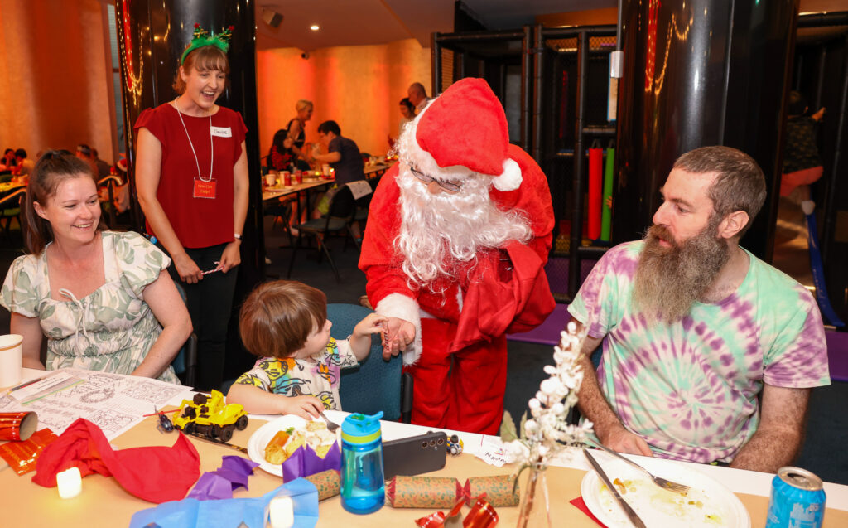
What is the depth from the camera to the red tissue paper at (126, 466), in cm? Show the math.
Opposite edges: (43, 449), (201, 473)
Actual size parallel to the image plane ≈ 34.3 cm
Size in the image = √((201 - 43)² + (473 - 449)²) = 160 px
Focal length ≈ 590 px
Depth = focal length · actual size / size in the image = 590 · 34.3 / 160 = 126.5 cm
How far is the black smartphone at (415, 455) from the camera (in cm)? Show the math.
Opposite edges: (382, 460), (447, 449)
Actual size parallel to the image plane ≈ 14.1 cm
Size in the image = √((447 - 382)² + (460 - 449)²) = 66 px
Depth = focal length · actual size / size in the image = 590 · 14.1 / 66 = 126.0 cm
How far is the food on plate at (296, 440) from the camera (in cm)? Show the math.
Opposite edges: (265, 447), (336, 436)
Actual size parallel to the image plane ≈ 16.9 cm
Size in the image = √((336 - 265)² + (447 - 436)²) = 72 px
Depth = focal length · actual size / size in the image = 590 · 16.9 / 72 = 138.5 cm
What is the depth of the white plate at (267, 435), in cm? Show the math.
Opposite edges: (294, 415), (267, 473)
Actual size parallel to the image plane ≈ 15.2 cm
Size in the image = √((294 - 267)² + (473 - 415)²) = 64 px
Depth = focal length · actual size / size in the image = 590 · 15.2 / 64 = 140.1 cm
